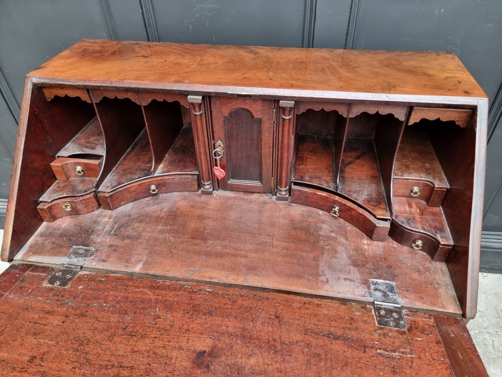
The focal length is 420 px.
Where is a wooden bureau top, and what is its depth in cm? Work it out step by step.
Location: (263, 70)
Edge pixels: (35, 70), (478, 85)
Span in pixels = √((478 − 35)² + (85 − 70)²) = 443 px
True span ≈ 90.6 cm
Depth = focal length × true span ÷ span in pixels = 420 × 90.6 ÷ 443 = 85.9 cm
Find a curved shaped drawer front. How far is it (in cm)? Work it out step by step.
Location: (148, 189)
Edge pixels: (99, 201), (197, 178)
Span in pixels = √((197 − 99)² + (201 − 178)²) = 101 px
True span ≈ 23.5 cm
Depth = focal length × true span ÷ span in pixels = 420 × 23.5 ÷ 101 = 97.7 cm
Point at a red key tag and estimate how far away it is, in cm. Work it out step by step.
Location: (217, 157)
Edge pixels: (218, 140), (218, 179)
Span in pixels = 179 − 140 = 39 px
True span ≈ 8.7 cm
Depth = focal length × true span ÷ span in pixels = 420 × 8.7 ÷ 39 = 93.7 cm
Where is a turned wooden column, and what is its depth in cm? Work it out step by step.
Location: (286, 150)
Edge pixels: (283, 201), (288, 101)
Span in pixels = √((288 − 283)² + (201 − 101)²) = 100 px
True span ≈ 21.1 cm
Depth = focal length × true span ÷ span in pixels = 420 × 21.1 ÷ 100 = 88.6 cm
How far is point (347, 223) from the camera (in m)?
0.920
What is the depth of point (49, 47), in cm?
118.1
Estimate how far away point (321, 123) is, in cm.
104.3
